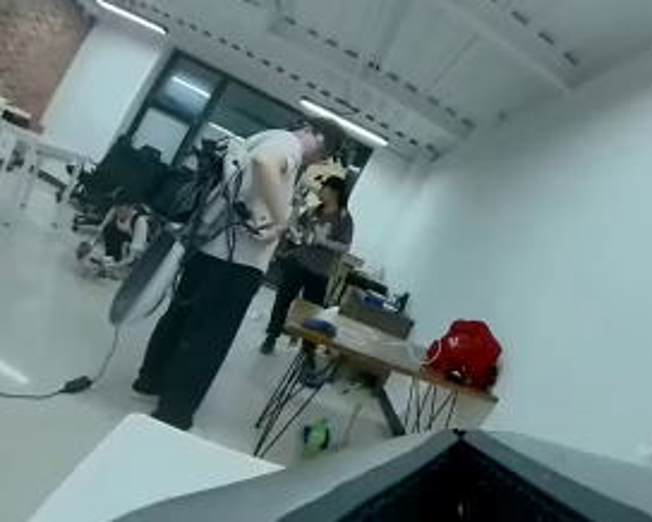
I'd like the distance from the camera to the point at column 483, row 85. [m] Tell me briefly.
Somewhere near 2.84 m.
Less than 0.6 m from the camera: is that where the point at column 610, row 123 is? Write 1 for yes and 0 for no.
0
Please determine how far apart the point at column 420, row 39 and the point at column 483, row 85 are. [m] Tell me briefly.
0.70 m or so.
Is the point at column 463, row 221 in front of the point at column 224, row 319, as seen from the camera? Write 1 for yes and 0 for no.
0
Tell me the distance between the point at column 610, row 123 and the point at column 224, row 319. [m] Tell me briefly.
My estimate is 2.10 m.
